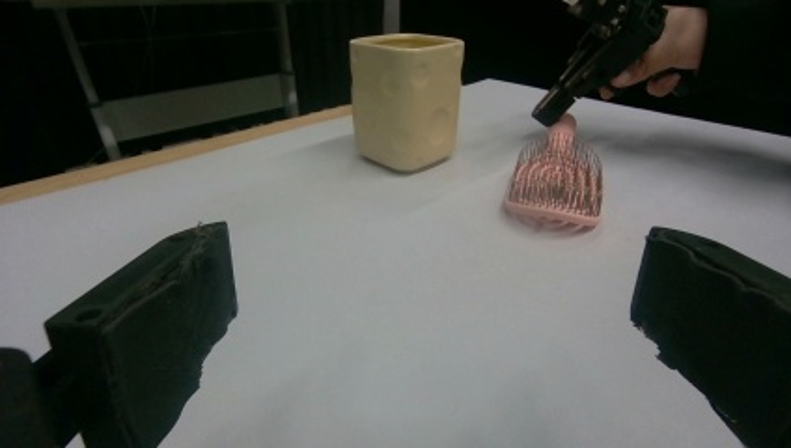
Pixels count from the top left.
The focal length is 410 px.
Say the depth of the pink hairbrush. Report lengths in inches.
Estimated at 11.8 inches.
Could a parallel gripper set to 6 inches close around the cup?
Yes.
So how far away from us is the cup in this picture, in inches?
That's 12.7 inches.
